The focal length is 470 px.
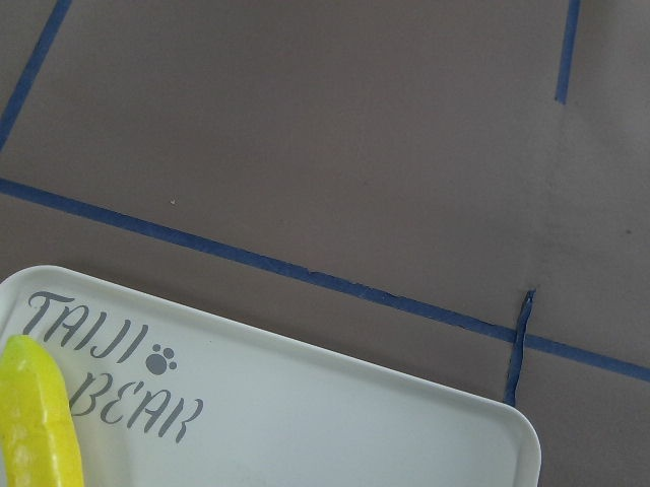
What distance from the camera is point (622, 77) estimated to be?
0.419m

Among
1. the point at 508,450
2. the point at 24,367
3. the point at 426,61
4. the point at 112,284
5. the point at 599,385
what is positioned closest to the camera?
the point at 24,367

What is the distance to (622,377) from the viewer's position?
362 mm

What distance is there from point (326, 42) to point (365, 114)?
0.069m

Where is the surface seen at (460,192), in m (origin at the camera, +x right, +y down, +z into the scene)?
(0.107, -0.043, 0.374)

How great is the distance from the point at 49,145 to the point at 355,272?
0.778 ft

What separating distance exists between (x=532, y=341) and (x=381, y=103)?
0.718 feet

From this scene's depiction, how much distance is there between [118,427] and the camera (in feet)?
0.994

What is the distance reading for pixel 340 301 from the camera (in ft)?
1.124

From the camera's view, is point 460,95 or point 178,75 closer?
point 178,75

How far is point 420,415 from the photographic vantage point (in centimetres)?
33.1

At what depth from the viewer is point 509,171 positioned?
0.384 meters

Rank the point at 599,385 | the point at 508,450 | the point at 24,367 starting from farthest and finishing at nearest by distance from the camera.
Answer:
the point at 599,385 > the point at 508,450 > the point at 24,367

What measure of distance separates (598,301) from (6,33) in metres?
0.495

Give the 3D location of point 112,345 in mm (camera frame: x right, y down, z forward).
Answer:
(-141, 66, 312)

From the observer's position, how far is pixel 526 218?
378 millimetres

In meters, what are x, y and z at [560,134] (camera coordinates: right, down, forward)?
(0.198, -0.094, 0.398)

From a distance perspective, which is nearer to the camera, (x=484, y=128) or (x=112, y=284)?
(x=112, y=284)

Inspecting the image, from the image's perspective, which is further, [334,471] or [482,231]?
[482,231]

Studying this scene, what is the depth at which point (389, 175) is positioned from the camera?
36.8 cm

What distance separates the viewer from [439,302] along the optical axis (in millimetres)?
353

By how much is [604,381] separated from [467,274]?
13.3 centimetres

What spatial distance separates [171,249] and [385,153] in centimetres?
17.7
